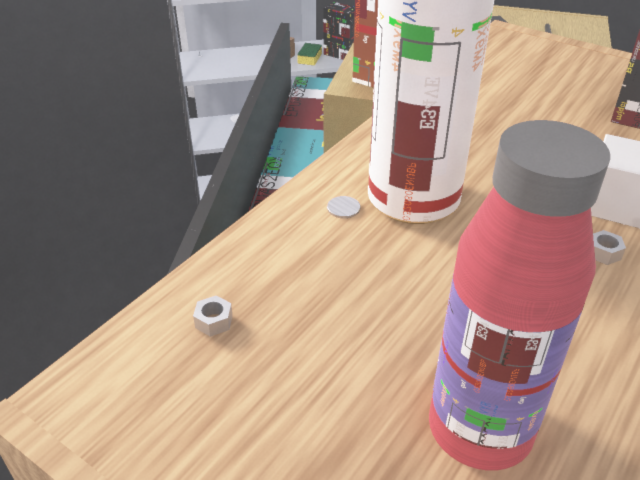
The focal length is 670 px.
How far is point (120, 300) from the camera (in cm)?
201.6
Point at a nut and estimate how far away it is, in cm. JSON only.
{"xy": [211, 309], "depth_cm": 31.7}
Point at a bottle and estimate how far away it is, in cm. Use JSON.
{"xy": [517, 293], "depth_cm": 19.8}
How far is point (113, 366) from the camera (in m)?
0.295
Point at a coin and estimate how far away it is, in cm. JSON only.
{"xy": [343, 207], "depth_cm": 38.0}
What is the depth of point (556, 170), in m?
0.179
